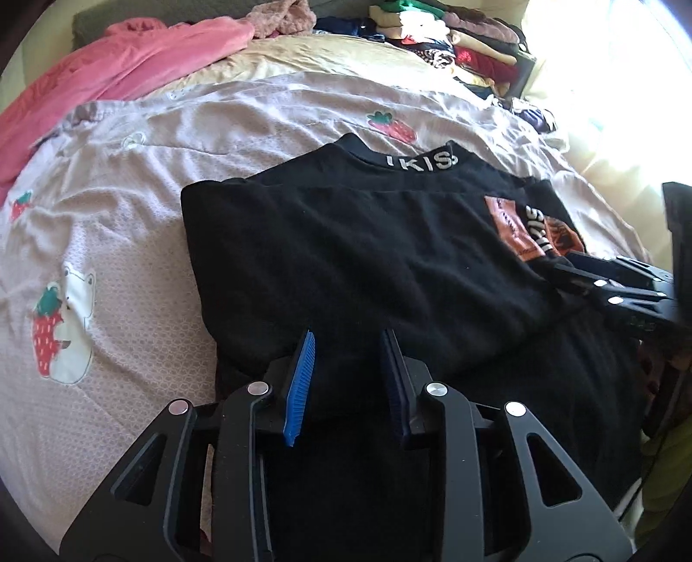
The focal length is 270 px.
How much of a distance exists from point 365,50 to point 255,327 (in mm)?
1107

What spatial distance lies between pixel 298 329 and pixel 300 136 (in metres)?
0.201

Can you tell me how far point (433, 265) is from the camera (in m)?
0.150

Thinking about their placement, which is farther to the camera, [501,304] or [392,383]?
[501,304]

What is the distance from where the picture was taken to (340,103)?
291 millimetres

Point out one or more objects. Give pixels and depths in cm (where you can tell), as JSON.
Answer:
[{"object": "lilac sheet", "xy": [129, 259], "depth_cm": 14.0}, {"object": "pink blanket", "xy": [129, 65]}]

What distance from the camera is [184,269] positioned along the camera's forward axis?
0.480 feet

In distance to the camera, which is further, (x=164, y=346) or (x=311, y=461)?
(x=164, y=346)

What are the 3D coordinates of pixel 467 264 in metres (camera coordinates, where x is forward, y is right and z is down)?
(0.160, 0.079, -0.007)

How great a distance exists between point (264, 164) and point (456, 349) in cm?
20.1

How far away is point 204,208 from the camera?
5.39 inches

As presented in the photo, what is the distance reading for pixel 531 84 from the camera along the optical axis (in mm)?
1041

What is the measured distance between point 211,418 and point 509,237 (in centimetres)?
22.7

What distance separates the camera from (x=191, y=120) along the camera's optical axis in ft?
0.723

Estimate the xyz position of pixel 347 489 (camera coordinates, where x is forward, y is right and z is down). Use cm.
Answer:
(9.0, 0.1, 9.5)

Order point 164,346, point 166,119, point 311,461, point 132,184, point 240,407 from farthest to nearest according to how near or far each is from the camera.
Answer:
point 166,119, point 132,184, point 164,346, point 311,461, point 240,407

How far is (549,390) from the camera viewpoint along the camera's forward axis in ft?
0.416

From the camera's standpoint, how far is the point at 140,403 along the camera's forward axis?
0.098m
